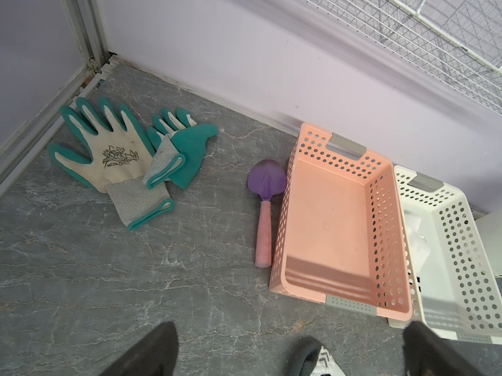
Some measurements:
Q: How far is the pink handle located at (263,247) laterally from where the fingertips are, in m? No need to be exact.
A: left: 0.03 meters
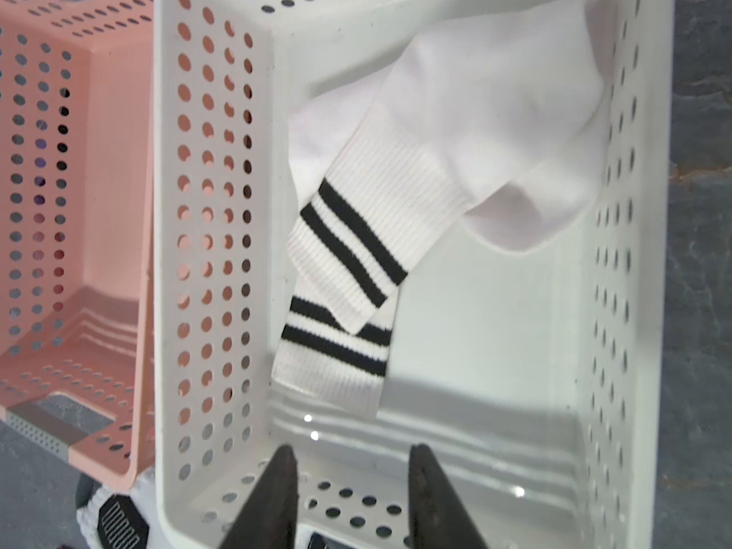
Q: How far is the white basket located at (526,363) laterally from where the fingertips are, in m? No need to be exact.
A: right: 0.09 meters
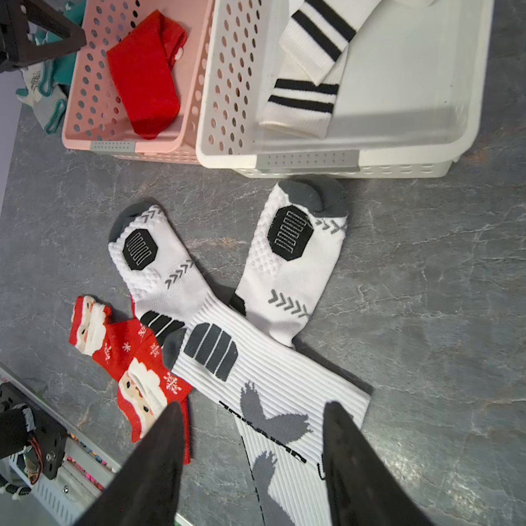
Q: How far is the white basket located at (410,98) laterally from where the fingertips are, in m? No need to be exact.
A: right: 0.14 meters
